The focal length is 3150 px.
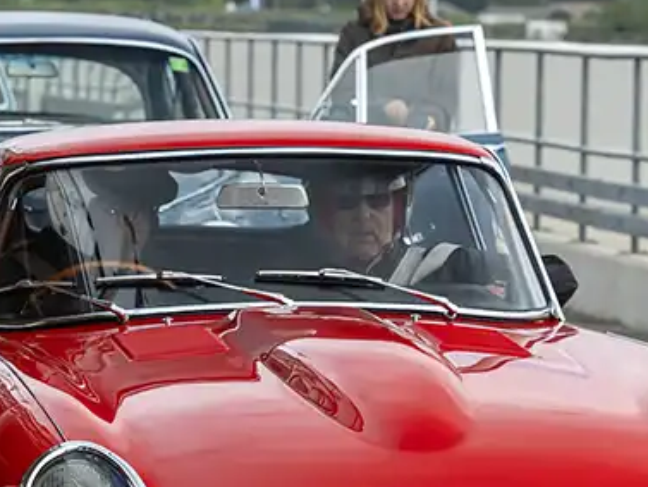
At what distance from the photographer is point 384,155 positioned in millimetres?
7466

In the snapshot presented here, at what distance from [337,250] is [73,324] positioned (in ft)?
2.22

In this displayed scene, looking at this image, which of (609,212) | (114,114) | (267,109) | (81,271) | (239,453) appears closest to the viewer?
(239,453)

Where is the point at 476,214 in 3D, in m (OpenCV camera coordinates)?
(0.36, -0.07, 7.43)

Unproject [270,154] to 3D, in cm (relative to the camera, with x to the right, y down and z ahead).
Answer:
(-12, -21, 736)

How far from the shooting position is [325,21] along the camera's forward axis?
212 feet

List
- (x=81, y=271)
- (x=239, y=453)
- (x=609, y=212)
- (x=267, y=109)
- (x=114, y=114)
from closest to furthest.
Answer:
(x=239, y=453), (x=81, y=271), (x=114, y=114), (x=609, y=212), (x=267, y=109)

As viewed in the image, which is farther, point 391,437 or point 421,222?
point 421,222

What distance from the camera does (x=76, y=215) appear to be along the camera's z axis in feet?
23.9

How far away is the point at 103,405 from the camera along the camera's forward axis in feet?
20.5

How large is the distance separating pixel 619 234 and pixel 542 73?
4.76 ft

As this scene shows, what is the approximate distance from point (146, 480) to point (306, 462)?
0.31 m

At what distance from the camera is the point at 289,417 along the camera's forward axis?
244 inches

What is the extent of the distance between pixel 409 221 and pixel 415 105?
5.35 m

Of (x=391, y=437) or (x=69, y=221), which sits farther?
(x=69, y=221)

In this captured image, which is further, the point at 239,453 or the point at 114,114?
the point at 114,114

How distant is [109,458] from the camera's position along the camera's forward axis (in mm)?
5989

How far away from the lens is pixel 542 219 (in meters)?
21.2

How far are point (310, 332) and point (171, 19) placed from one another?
131 ft

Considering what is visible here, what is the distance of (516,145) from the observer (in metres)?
22.1

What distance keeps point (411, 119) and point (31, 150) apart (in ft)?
17.0

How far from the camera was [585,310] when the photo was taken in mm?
18148

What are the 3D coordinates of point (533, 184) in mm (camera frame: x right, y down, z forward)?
(1325, -369, 19962)
